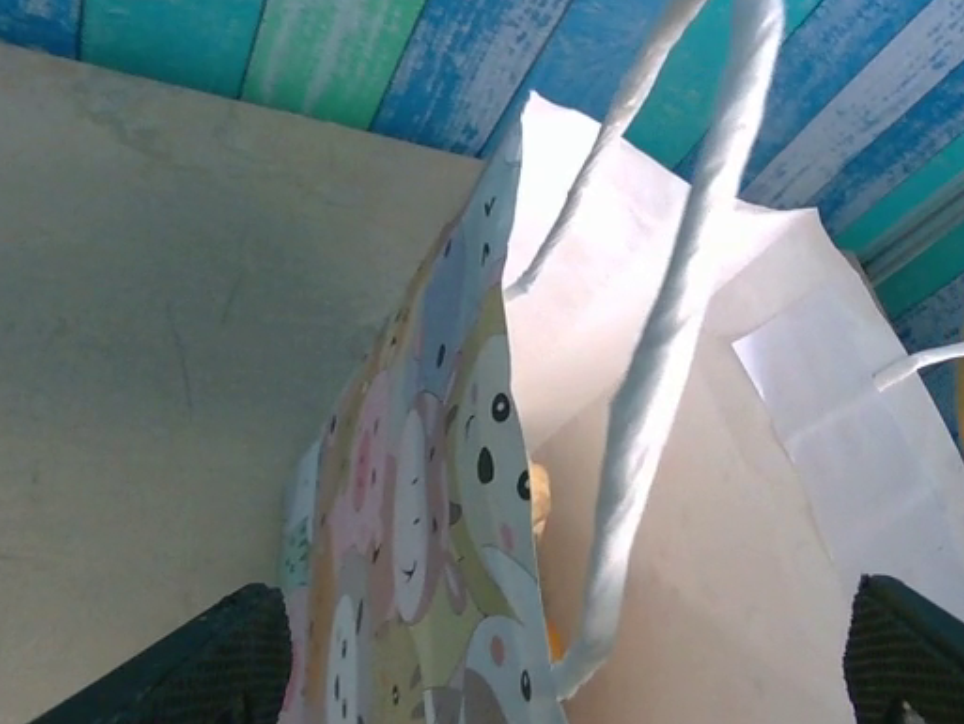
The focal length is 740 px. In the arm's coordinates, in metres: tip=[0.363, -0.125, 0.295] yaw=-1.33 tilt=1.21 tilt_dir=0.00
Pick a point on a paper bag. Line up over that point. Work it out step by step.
Paper bag: at (748, 627)
Where the gripper would land: below the image
Gap right in the image ≈ 0.135 m
Gap up in the image ≈ 0.052 m
Image right, in the arm's axes = (cos(yaw), sin(yaw)) = (cos(-1.33), sin(-1.33)) = (0.238, -0.971)
Image up, in the arm's axes = (-sin(yaw), cos(yaw)) = (0.971, 0.238)
Move = gap right · image right + gap up · image up = 0.135 · (0.238, -0.971) + 0.052 · (0.971, 0.238) = (0.083, -0.119) m
Goal = tip + move = (0.363, -0.125) + (0.083, -0.119) = (0.446, -0.244) m
Length of the move = √(0.083² + (-0.119)²) = 0.145 m
Lined up already (within 0.02 m)? 0.145 ≥ 0.02, so no
